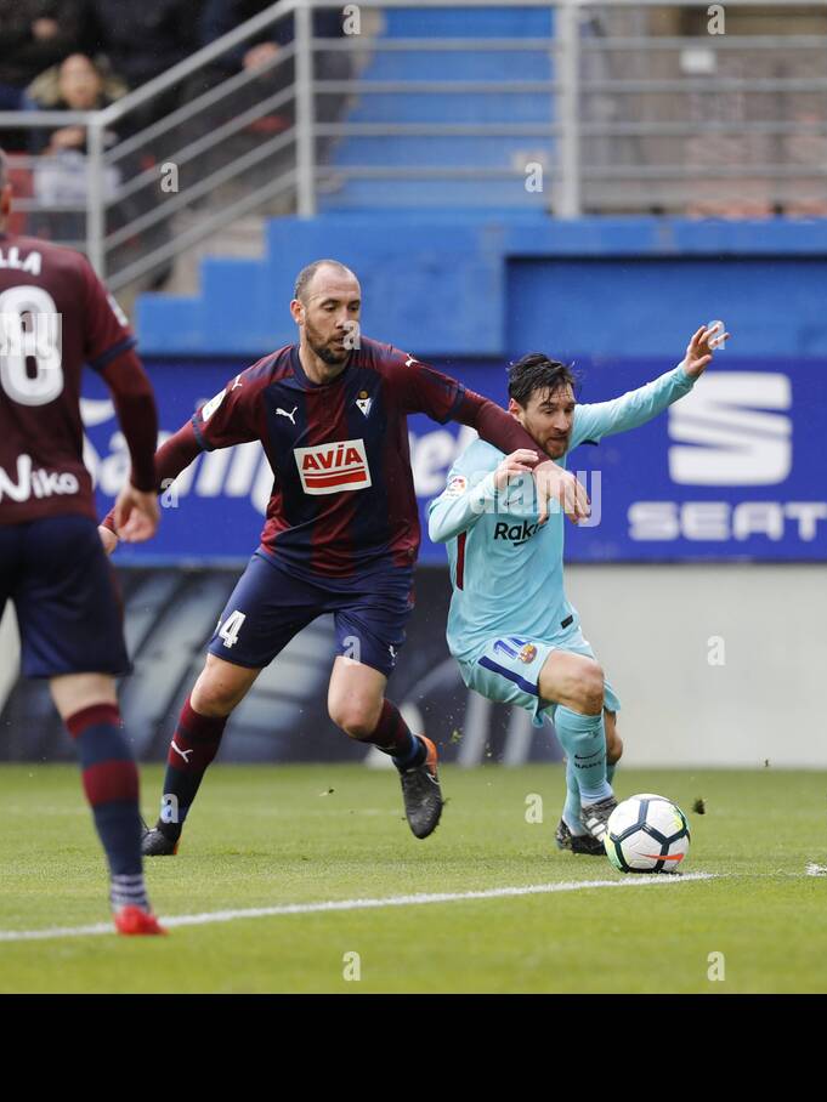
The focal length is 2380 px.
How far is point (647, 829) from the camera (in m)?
8.36
